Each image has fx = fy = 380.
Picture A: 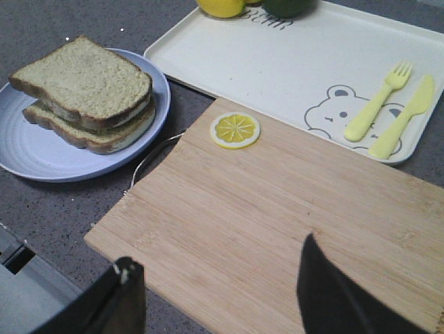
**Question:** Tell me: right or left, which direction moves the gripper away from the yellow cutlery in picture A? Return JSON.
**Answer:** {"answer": "left"}

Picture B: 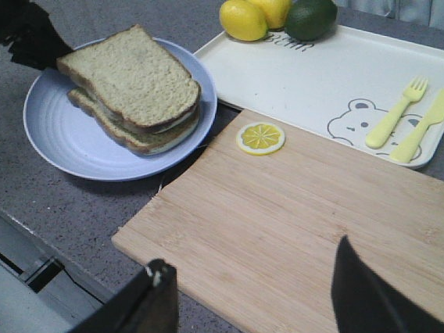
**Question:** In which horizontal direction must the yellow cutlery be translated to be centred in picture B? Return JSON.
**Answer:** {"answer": "left"}

